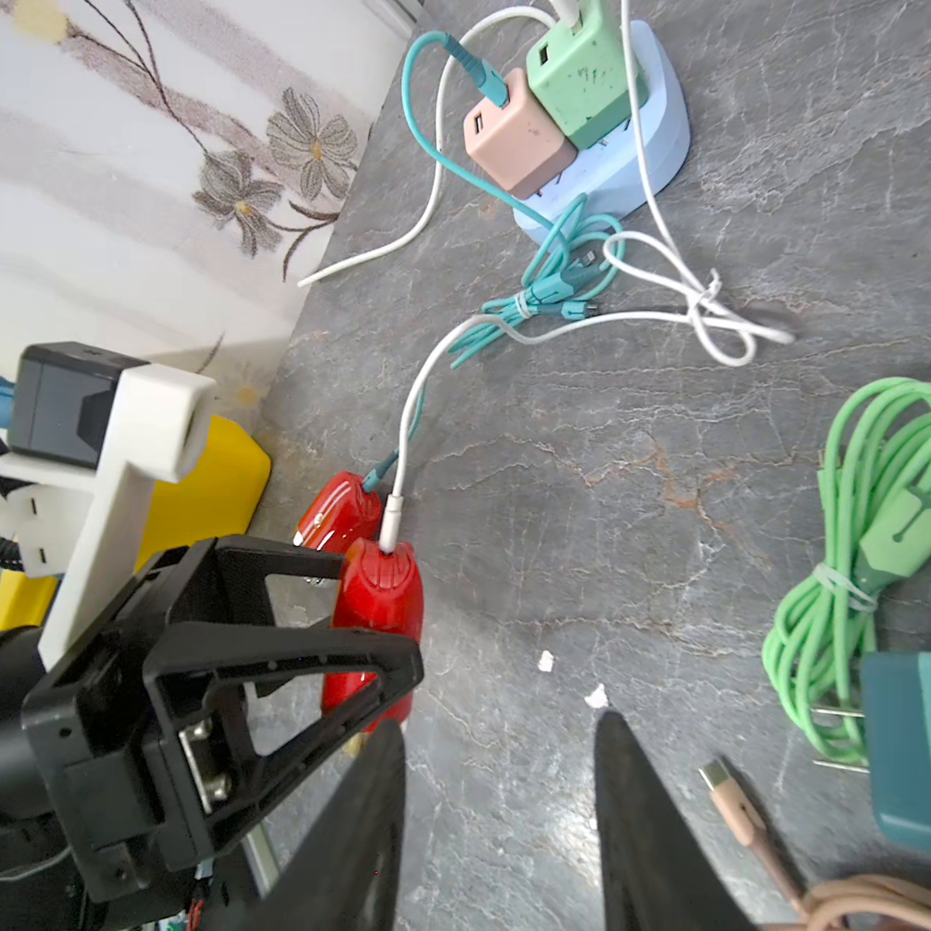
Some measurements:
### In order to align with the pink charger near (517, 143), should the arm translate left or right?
With respect to the fingers, the pink charger near (517, 143) is located on the right.

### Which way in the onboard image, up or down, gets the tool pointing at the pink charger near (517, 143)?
For pointing at the pink charger near (517, 143), the required shift in the wrist image is up.

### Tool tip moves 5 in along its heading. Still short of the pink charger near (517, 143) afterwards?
Yes

